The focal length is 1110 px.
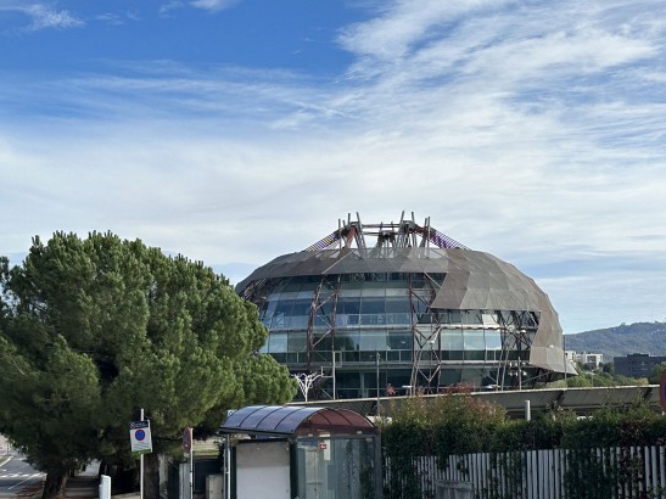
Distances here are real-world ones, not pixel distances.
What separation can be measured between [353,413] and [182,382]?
61.6 ft

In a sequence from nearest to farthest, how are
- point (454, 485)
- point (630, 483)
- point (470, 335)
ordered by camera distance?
point (630, 483) → point (454, 485) → point (470, 335)

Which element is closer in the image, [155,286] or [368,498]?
[368,498]

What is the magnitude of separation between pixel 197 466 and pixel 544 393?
28.5m

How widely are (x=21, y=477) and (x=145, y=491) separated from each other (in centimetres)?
3914

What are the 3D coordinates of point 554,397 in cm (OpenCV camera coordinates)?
(1237, 827, 6168)

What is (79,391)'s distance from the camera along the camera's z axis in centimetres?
3838

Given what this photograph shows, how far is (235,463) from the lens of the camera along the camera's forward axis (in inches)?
836

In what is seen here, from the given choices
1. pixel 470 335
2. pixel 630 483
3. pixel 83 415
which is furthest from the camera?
pixel 470 335

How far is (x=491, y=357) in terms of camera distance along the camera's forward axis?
79.3 m

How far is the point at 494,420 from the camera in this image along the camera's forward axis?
77.9 feet

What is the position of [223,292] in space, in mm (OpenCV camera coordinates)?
(-4263, 1688, 43508)

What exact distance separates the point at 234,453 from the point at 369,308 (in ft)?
191

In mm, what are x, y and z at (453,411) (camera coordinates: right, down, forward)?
(2720, 3671, 25009)

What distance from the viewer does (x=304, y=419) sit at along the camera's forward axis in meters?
20.4

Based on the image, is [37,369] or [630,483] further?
[37,369]

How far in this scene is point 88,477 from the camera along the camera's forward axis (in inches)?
2638

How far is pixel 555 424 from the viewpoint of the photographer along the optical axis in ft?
69.1

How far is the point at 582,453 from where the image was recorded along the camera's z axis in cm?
2002

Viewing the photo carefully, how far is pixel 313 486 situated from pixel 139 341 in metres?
19.6

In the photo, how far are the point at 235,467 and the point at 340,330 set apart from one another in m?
58.1

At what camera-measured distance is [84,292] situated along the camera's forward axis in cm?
4052

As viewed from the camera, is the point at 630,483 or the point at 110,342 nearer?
the point at 630,483
